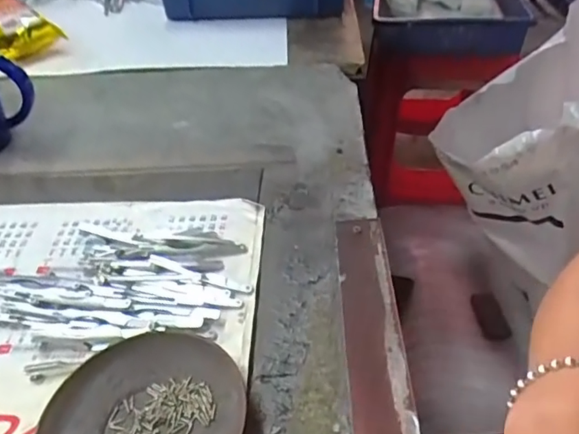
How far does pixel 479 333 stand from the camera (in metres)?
0.99

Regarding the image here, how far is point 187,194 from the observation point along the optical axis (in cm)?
48.9

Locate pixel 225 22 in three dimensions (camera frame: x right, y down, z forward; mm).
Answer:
(-96, -294, 806)

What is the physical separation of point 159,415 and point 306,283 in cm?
13.3

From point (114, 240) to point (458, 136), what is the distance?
625mm

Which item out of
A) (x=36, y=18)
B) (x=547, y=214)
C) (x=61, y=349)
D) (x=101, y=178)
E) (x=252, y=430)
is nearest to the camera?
(x=252, y=430)

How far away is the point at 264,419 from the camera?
1.039 ft

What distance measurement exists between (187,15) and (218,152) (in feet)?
1.21

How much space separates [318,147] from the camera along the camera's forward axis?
526mm

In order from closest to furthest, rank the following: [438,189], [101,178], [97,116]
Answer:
[101,178] < [97,116] < [438,189]

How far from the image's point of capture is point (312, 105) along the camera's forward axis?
23.22 inches

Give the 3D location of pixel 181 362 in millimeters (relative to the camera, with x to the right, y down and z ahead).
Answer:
(-67, 91, 336)

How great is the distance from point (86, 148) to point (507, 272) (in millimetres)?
892

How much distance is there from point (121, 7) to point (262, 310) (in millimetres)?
697

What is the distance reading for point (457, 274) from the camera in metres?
1.10

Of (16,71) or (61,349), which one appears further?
(16,71)

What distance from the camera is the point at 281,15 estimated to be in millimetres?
824

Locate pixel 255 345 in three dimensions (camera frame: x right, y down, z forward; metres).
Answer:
(-0.022, 0.085, 0.355)

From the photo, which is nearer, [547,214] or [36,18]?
[36,18]

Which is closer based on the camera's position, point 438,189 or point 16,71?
point 16,71

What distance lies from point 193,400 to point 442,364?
2.304 ft

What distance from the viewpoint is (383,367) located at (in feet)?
1.11

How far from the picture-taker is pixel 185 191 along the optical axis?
0.49m
